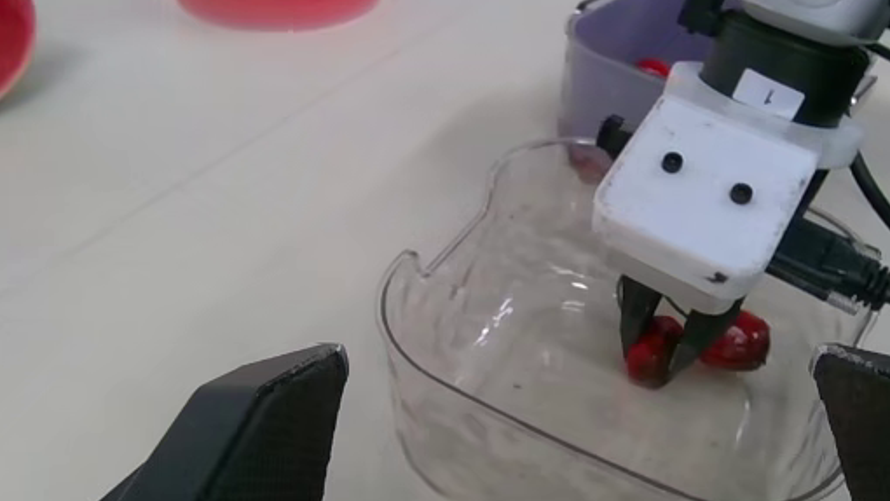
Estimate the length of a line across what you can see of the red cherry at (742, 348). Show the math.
True span: about 2.7 cm
Opposite edges: (723, 368), (766, 323)
Span in pixels = sqrt((766 - 723)^2 + (368 - 323)^2) = 62 px
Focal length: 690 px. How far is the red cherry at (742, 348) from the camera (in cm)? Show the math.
Depth = focal length * true span / span in pixels = 690 * 2.7 / 62 = 30.0 cm
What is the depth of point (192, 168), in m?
0.375
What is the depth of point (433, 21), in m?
0.545
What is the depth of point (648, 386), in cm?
28.3
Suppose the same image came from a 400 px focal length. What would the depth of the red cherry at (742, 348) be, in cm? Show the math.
Depth = focal length * true span / span in pixels = 400 * 2.7 / 62 = 17.4 cm
